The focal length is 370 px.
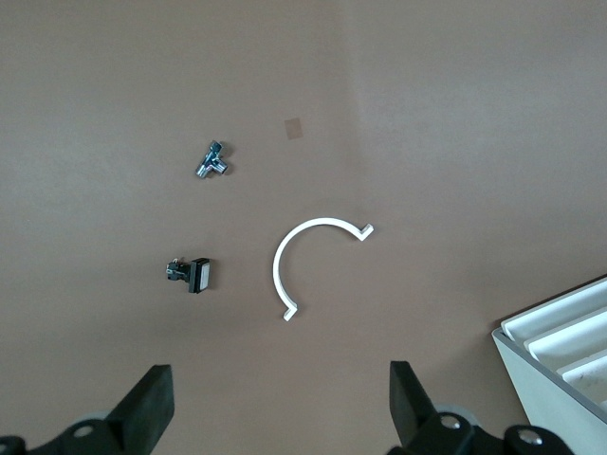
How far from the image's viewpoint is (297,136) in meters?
0.560

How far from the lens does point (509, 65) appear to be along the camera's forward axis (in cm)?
55.0

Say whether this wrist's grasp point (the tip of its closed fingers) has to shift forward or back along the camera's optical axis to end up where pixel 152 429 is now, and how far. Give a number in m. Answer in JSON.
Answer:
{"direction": "back", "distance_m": 0.034}

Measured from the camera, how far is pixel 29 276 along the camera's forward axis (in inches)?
22.99

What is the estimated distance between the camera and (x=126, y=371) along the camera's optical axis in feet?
1.981

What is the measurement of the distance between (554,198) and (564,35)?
24.3 cm

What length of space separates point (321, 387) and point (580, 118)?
0.591 meters

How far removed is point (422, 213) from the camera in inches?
22.68

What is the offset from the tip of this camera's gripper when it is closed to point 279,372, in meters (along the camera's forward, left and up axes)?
(0.442, 0.035, -0.170)

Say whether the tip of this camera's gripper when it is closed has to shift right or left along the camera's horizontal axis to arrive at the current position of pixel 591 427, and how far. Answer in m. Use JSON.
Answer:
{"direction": "right", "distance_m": 0.325}

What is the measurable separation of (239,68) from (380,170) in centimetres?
26.2

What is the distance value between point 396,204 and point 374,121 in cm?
13.1

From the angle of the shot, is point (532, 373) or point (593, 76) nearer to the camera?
point (532, 373)

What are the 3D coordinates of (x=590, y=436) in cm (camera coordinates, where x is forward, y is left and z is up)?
(41.7, -32.3, -23.3)

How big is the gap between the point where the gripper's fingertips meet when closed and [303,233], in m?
0.419

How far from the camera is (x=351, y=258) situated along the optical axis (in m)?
0.584

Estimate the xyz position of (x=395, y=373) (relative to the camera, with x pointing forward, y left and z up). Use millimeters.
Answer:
(143, -34, -55)

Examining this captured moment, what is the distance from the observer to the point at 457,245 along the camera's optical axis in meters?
0.583

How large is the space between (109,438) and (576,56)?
2.356 feet

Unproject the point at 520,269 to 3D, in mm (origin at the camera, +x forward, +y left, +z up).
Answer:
(588, -345, -61)

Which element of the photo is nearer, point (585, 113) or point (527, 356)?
point (527, 356)

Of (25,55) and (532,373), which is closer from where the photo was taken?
(532,373)

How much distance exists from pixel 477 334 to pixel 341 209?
1.000 ft

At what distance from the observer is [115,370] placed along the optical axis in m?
0.603

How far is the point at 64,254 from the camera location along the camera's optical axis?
1.903ft
